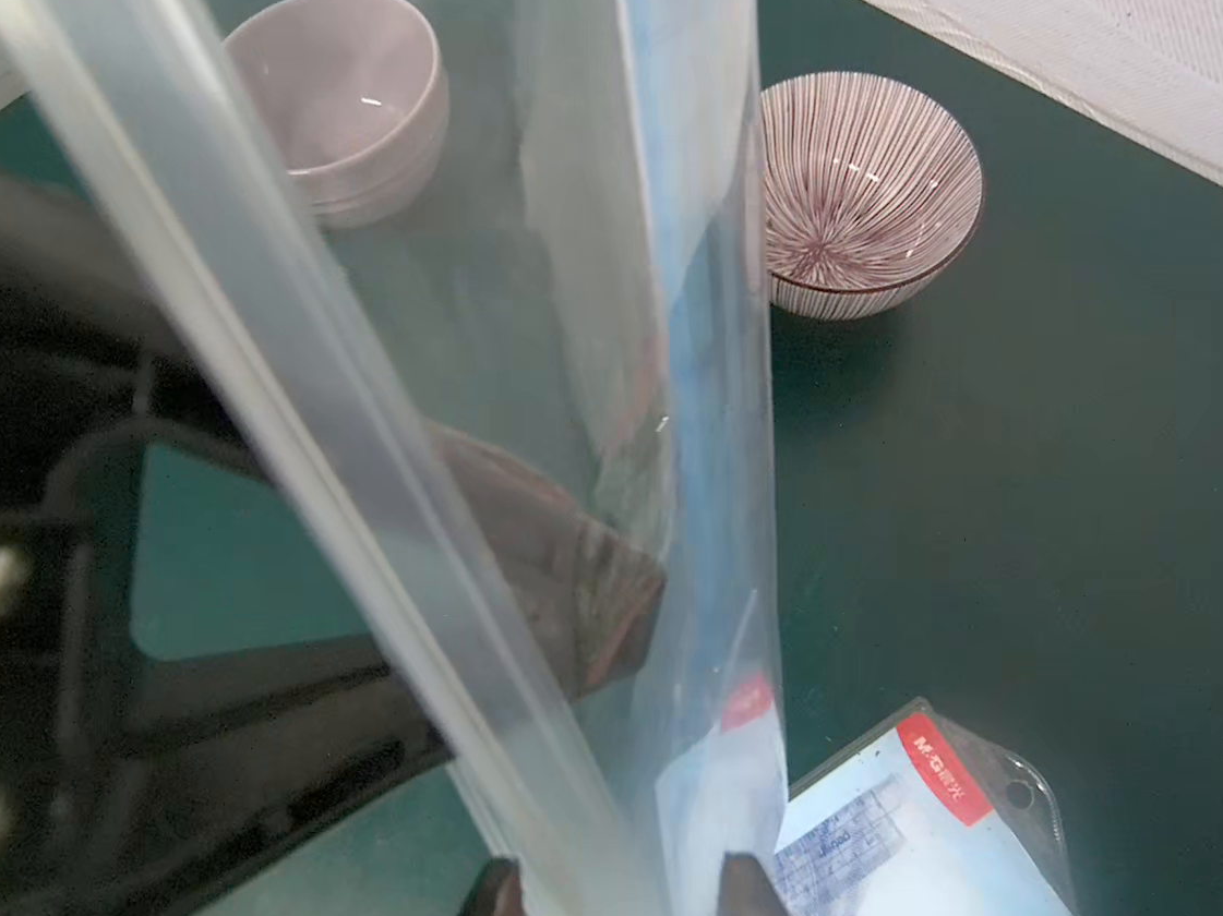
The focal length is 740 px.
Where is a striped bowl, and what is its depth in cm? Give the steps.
Position in the image: (870, 157)
Edge pixels: (765, 198), (982, 192)
Apparent size = sqrt((982 - 765)**2 + (198 - 192)**2) = 217 px
Real size ~ 9.5 cm
Depth = focal length * real size / apparent size = 740 * 9.5 / 217 = 32.4 cm
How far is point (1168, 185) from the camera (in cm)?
37.7
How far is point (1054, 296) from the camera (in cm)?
35.4
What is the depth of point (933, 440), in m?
0.328
